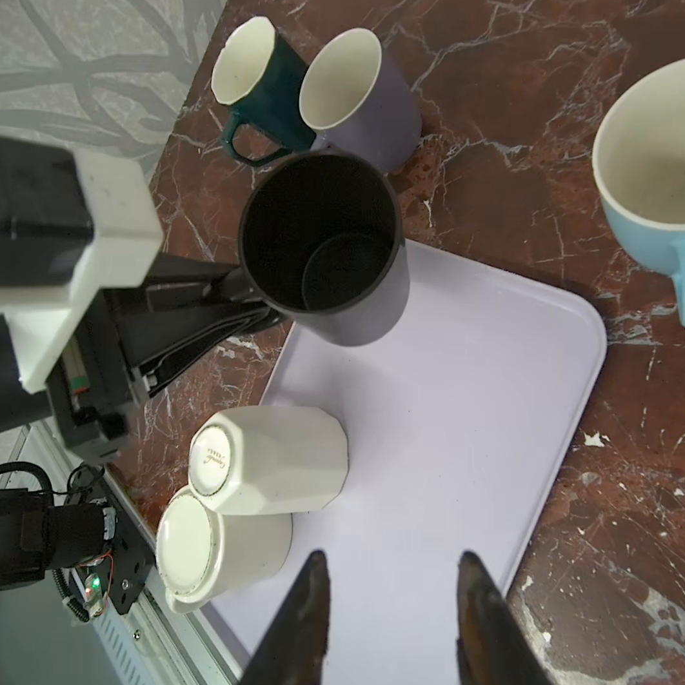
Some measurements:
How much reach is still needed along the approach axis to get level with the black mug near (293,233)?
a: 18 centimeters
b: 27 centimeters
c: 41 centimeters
a
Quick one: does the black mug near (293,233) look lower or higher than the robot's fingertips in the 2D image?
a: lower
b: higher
b
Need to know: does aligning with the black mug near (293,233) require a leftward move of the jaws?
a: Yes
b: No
a
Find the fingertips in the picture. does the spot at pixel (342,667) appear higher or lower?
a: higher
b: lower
b
